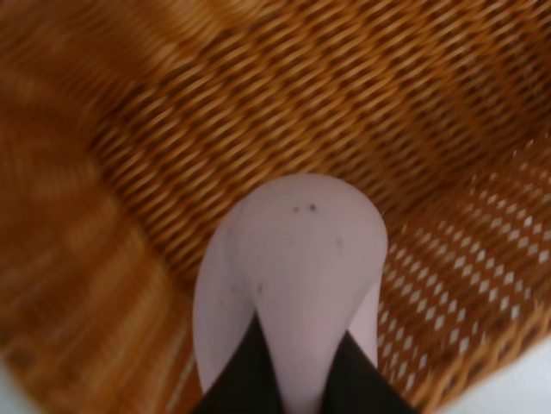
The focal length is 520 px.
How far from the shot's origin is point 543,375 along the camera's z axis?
1.033 feet

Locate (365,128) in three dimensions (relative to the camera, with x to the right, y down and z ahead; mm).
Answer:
(46, -38, 266)

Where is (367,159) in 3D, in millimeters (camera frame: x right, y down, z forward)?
(47, -23, 269)

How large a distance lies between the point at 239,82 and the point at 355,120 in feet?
0.20

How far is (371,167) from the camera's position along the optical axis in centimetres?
27.0

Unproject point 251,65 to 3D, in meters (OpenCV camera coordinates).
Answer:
(-0.011, -0.067, 0.255)

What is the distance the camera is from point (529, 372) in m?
0.31

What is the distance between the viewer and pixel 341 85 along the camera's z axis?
261 millimetres

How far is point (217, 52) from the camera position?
0.25 m

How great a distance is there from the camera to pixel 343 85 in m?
0.26

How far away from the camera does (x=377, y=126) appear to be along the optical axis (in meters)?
0.27

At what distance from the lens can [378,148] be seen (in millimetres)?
268

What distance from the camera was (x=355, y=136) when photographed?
0.873 feet
